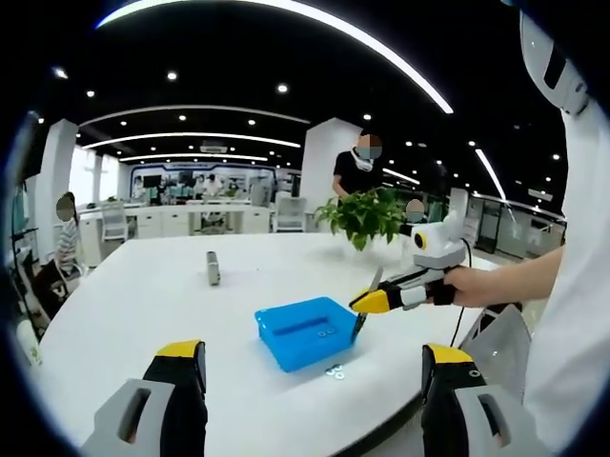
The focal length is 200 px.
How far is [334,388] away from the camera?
0.805 feet

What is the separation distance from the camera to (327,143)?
308.8cm

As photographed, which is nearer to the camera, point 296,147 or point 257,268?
point 257,268

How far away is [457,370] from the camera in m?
0.063

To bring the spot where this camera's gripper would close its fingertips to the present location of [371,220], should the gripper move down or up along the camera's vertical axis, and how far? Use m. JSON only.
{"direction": "up", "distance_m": 0.170}

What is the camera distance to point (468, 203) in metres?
4.336

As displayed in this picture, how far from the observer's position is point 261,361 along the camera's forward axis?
0.285m

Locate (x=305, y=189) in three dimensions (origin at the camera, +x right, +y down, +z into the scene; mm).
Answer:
(-209, -1120, 3754)

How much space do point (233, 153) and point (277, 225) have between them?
359.4cm

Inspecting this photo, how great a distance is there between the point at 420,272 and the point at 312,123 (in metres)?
4.102

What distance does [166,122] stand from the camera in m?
2.800

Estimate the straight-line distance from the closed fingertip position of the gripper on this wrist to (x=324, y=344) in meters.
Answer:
0.202

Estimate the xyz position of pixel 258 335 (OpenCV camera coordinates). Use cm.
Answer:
(-11.0, 16.8, 34.9)

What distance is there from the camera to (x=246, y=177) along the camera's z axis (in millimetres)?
5368

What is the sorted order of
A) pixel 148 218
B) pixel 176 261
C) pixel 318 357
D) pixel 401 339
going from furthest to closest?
1. pixel 148 218
2. pixel 176 261
3. pixel 401 339
4. pixel 318 357

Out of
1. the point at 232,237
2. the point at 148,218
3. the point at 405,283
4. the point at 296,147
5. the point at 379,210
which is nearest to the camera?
the point at 405,283

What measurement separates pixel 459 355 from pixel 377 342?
31.8cm

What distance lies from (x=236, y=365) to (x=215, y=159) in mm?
6035

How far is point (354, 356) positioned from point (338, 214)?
0.632 meters

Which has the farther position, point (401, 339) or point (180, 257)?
point (180, 257)

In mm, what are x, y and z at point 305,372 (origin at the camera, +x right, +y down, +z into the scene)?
(-17, 197, 274)

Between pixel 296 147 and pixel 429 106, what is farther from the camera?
pixel 296 147

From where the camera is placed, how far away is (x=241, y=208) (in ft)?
9.342

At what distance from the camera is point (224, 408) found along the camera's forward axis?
180 millimetres

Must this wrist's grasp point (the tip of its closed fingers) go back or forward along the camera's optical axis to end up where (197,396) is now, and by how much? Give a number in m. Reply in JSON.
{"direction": "back", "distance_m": 0.064}

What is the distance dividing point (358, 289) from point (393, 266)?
34.2cm

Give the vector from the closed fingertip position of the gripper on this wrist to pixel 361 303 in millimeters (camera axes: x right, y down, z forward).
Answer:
(55, 13, 134)
